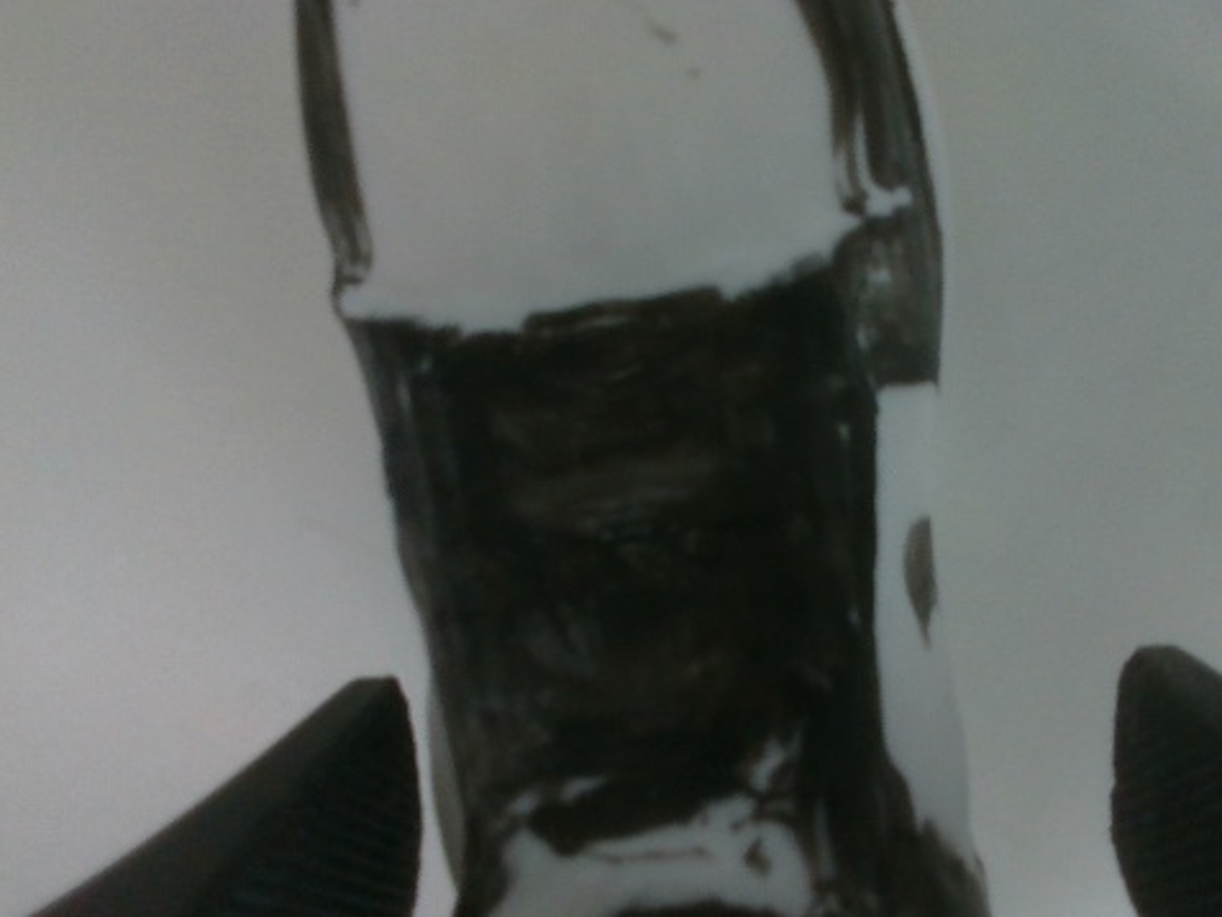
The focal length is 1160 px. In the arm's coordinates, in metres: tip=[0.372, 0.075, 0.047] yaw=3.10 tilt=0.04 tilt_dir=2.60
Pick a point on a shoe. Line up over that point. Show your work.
Shoe: pixel (659, 482)
Spot straight below the gripper: (759, 637)
Gap right in the image ~ -0.009 m
Gap up in the image ~ 0.042 m
Image right, in the arm's axes = (cos(yaw), sin(yaw)) = (cos(3.10), sin(3.10)) = (-0.999, 0.042)
Image up, in the arm's axes = (-sin(yaw), cos(yaw)) = (-0.042, -0.999)
Move = gap right * image right + gap up * image up = -0.009 * (-0.999, 0.042) + 0.042 * (-0.042, -0.999) = (0.007, -0.042) m
Target = tip + move = (0.372, 0.075) + (0.007, -0.042) = (0.379, 0.033) m
Length of the move = sqrt(0.007**2 + (-0.042)**2) = 0.043 m
Lined up to begin with (within 0.02 m)? 0.043 >= 0.02, so no
